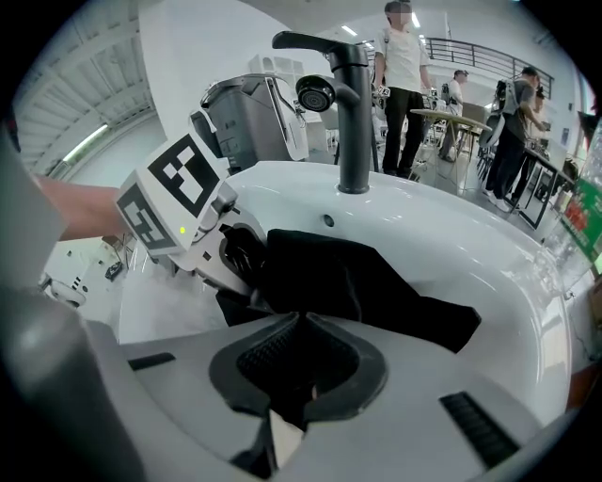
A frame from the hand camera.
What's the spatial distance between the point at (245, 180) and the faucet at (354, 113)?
0.283 m

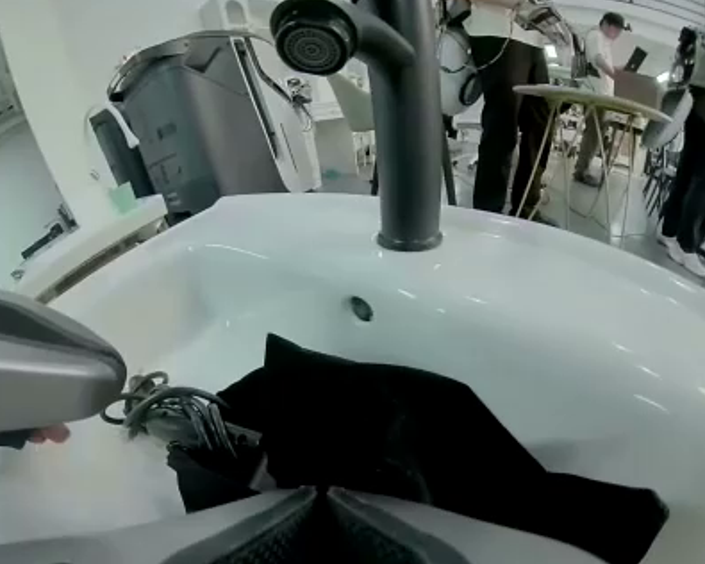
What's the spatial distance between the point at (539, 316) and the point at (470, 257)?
0.059 m

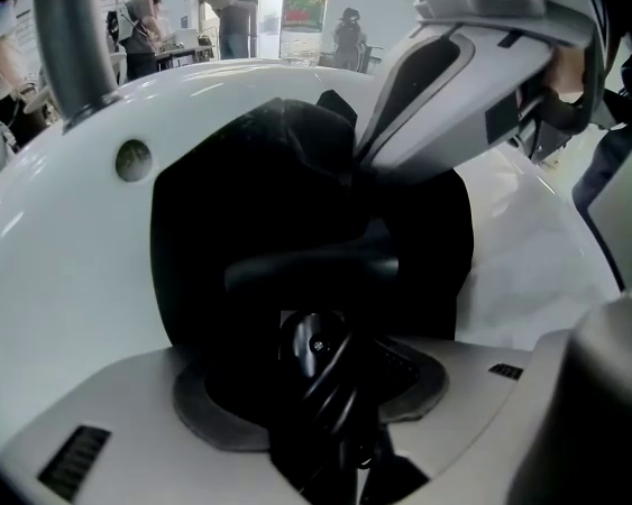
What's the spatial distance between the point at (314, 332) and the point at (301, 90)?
0.225 m

